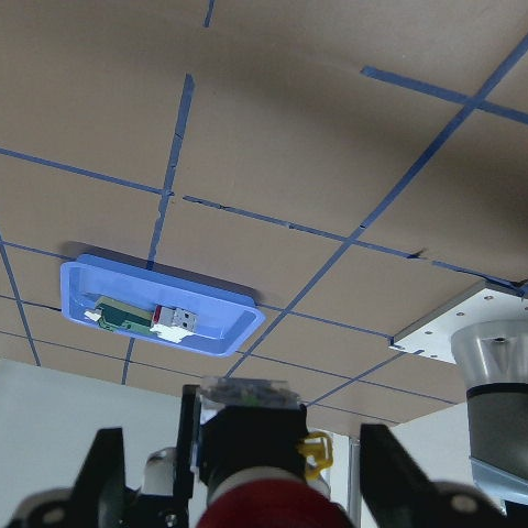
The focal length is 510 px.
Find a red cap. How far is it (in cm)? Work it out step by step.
Position in the image: (267, 503)
Edges: (211, 503), (334, 503)
Size in the image = 334 - 211 = 123 px
True size ≈ 3.0 cm
Depth = focal length · true size / size in the image = 510 · 3.0 / 123 = 12.4 cm
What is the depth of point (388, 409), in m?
1.22
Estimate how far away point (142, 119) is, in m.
0.52
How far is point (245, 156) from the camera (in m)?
0.54
